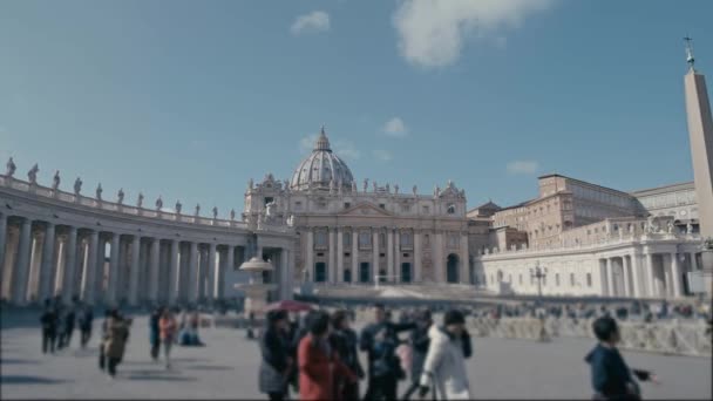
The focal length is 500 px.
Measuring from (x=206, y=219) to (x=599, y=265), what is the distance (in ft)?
127

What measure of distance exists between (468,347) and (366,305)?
1669 centimetres

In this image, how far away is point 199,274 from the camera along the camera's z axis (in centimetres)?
5128

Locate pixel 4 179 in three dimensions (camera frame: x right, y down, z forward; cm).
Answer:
(-2203, -128, 3125)

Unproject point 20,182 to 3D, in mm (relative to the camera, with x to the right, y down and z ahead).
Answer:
(-22091, -1195, 32875)

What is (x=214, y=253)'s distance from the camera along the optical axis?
159 feet

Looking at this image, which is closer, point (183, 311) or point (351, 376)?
point (351, 376)

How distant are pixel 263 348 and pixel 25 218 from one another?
31073 mm

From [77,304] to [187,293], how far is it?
24284 mm

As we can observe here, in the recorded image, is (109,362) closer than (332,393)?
No

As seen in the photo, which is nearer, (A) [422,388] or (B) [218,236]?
(A) [422,388]

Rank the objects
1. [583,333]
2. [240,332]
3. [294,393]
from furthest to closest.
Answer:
[240,332] > [583,333] > [294,393]

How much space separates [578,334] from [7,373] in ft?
55.9

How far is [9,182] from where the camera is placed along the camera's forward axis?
31422mm

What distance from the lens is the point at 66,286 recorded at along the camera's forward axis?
34.8m

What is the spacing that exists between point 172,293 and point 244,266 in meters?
14.9

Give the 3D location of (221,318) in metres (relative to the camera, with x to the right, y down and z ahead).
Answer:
(-6.24, 5.43, 23.05)

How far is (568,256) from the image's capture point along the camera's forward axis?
53875 mm

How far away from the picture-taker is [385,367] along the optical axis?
8508 mm

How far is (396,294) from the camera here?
3497 centimetres

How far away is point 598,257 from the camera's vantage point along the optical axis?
49.2m

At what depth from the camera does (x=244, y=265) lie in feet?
102

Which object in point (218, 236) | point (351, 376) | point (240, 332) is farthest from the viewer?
point (218, 236)
